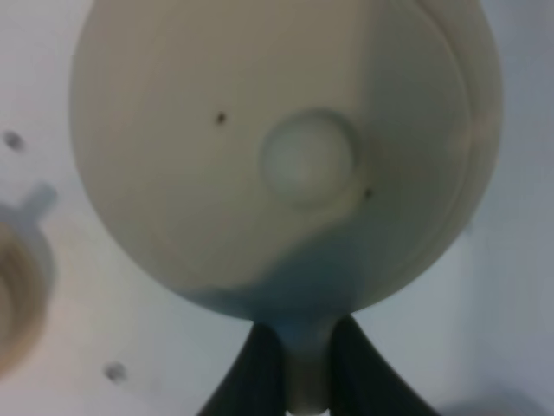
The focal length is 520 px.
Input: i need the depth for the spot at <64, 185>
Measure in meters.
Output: 0.203 meters.
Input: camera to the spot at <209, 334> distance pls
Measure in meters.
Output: 0.218 meters.
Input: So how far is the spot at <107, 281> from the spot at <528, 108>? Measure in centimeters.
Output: 18.8 centimeters.
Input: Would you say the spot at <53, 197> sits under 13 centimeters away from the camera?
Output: No.
